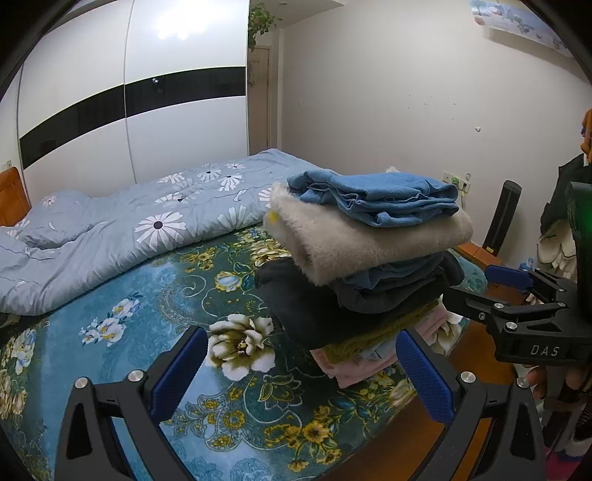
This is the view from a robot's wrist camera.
Tell which is farther away: the teal floral cover seen at column 148, row 315 or the spot at pixel column 355, row 194.
teal floral cover seen at column 148, row 315

Tell which is farther away: the crumpled light blue daisy duvet seen at column 130, row 229 or the folded blue garment seen at column 374, row 200.
crumpled light blue daisy duvet

Tell which is farther away: the spot at pixel column 291, row 387 or the spot at pixel column 220, row 122.
spot at pixel column 220, row 122

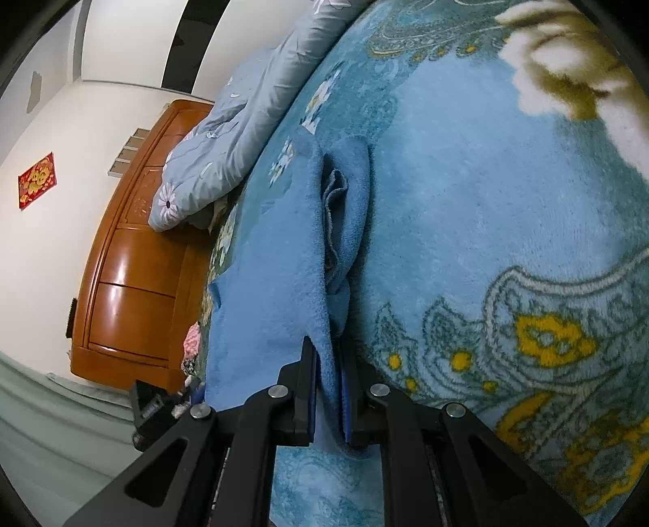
Tell which is farther away: the floral blanket seen at column 487, row 203 or the wooden cabinet seen at column 134, row 292.
wooden cabinet

Tell which is farther away: the spot at pixel column 366, row 464 or the spot at pixel column 307, row 419.
spot at pixel column 366, row 464

Tell which is farther away: the spot at pixel column 269, row 413 or the spot at pixel column 415, row 370.
spot at pixel column 415, row 370

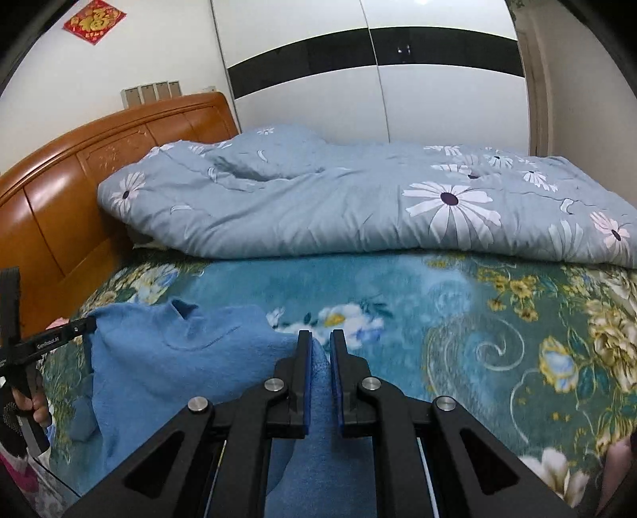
Tell which is farther away: the pale blue duvet seen at column 358, row 199 or the spot at pixel column 520, row 353.
pale blue duvet seen at column 358, row 199

Tell which is farther away: the white wardrobe seen at column 378, row 71 or the spot at pixel column 260, row 305.
white wardrobe seen at column 378, row 71

Tell which is farther away: the spot at pixel column 422, row 193 or the spot at pixel column 147, row 282.
spot at pixel column 147, row 282

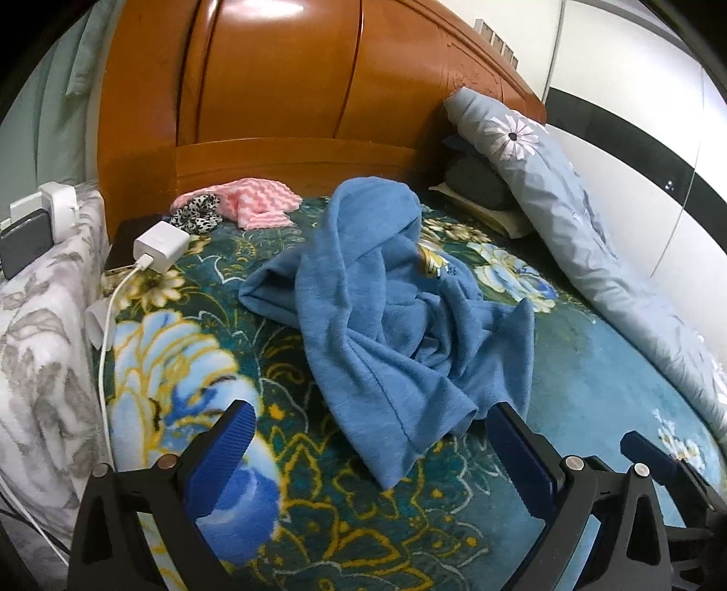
Tell which is farther away: the wooden headboard seen at column 273, row 100 or the white charger seen at column 159, row 248.
wooden headboard

Tell which is farther away: the pink cloth seen at column 259, row 205 or the rolled light-blue quilt seen at column 568, row 205.
rolled light-blue quilt

Tell which is farther away: the blue garment seen at column 377, row 300 or the spotted scrunchie seen at column 196, row 214.
spotted scrunchie

